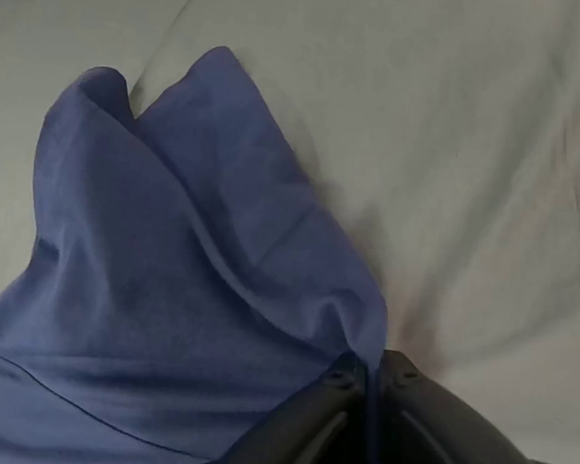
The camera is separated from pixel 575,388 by 8.5 cm.
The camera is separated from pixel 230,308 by 12.6 cm.
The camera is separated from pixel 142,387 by 12.4 cm.
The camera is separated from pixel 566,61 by 12.5 cm.
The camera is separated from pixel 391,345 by 10.8 cm.
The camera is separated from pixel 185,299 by 12.9 cm.
